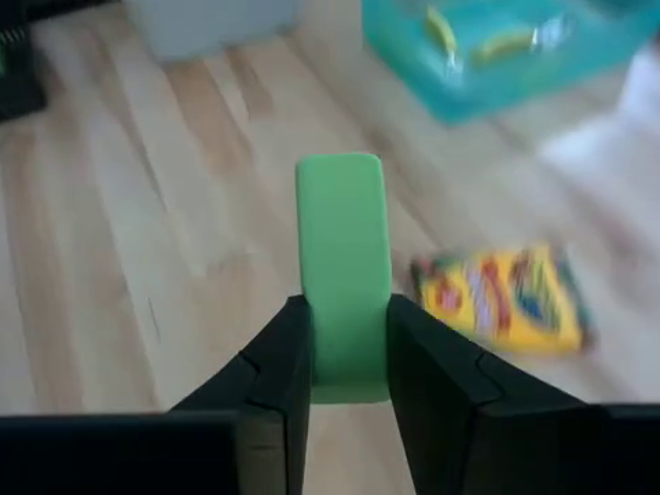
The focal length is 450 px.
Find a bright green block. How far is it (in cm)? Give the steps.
Position in the image: (340, 187)
Edges: (339, 156), (352, 401)
Size in pixels = √((352 - 339)² + (401 - 156)²) = 245 px
Actual size ≈ 5.8 cm
Depth = focal length · actual size / size in pixels = 450 · 5.8 / 245 = 10.7 cm
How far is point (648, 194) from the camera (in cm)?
35.5
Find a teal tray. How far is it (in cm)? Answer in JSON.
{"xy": [594, 32], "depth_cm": 38.0}
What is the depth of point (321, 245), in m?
0.105
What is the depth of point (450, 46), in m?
0.440
